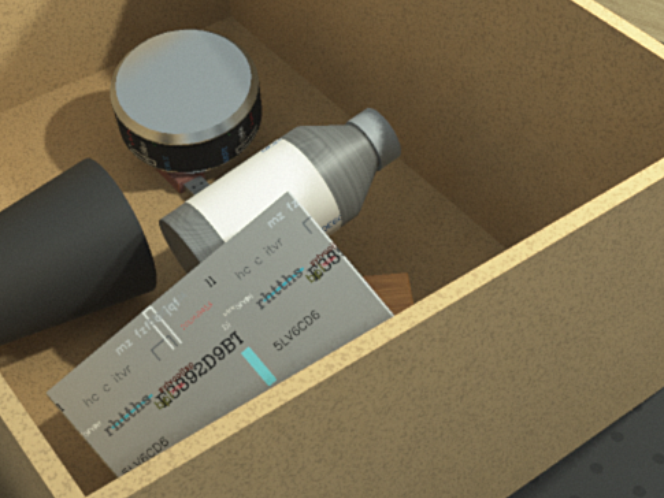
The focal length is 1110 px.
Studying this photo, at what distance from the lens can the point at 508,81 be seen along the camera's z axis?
0.54m

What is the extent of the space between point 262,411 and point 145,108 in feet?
1.08

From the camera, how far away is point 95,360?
43.8 cm

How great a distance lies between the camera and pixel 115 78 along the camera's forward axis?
63.7 centimetres

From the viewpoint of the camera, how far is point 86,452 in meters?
0.52

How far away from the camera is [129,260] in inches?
21.27

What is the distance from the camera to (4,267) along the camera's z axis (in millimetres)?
519

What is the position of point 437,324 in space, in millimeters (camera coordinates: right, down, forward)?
(35, 25, 365)

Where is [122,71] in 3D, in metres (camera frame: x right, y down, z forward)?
(-0.120, -0.101, 0.639)

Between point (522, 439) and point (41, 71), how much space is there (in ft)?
1.30

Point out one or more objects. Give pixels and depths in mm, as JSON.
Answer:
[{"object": "cup", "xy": [48, 259], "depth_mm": 524}, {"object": "bottle", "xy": [295, 166], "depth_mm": 535}, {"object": "box", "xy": [219, 338], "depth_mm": 440}]

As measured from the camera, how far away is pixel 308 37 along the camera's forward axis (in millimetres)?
690

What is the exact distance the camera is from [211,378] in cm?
44.0
